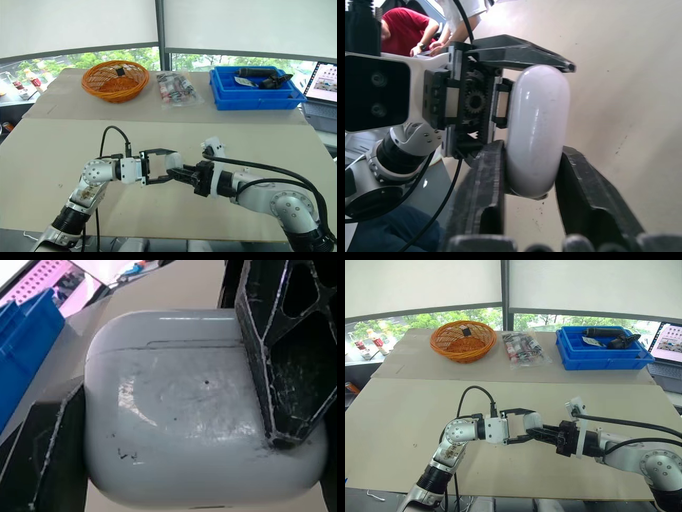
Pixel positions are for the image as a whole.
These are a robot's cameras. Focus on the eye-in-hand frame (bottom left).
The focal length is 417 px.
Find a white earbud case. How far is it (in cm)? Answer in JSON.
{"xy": [177, 422], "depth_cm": 7.9}
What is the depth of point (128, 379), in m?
0.08
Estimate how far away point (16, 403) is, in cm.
49.6
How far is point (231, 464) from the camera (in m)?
0.08
